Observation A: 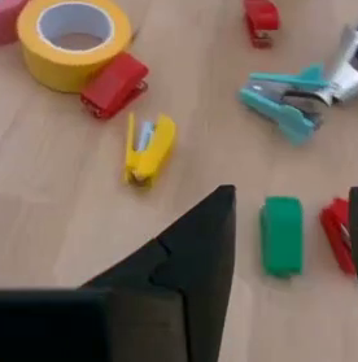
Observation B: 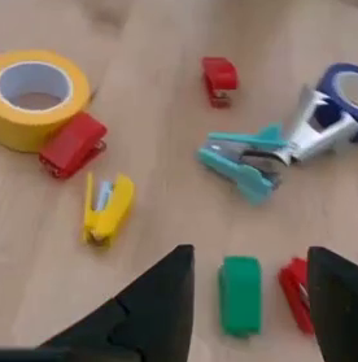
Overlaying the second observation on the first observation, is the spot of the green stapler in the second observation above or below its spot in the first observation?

Below.

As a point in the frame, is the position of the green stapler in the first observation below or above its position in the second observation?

Above.

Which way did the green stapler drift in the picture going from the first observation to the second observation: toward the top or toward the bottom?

Toward the bottom.

